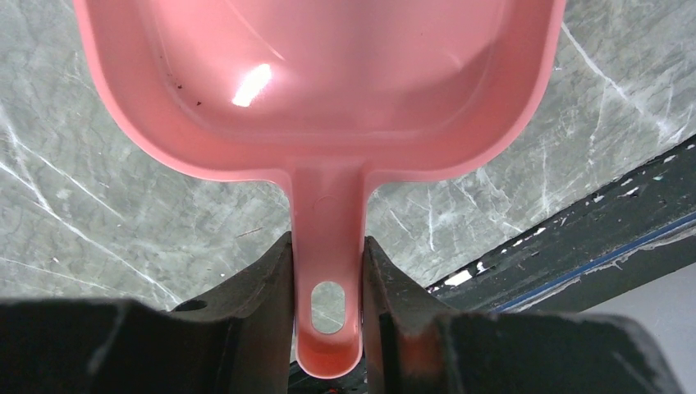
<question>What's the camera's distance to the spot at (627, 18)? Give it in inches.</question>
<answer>5.7 inches</answer>
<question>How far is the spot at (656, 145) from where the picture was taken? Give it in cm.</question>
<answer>18.8 centimetres</answer>
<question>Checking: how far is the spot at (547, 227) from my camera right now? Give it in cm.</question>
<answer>22.4 centimetres</answer>
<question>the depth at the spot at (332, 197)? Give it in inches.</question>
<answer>4.7 inches</answer>
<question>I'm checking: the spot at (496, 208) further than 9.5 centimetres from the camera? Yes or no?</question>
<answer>yes</answer>
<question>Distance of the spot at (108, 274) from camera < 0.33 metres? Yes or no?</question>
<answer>yes</answer>
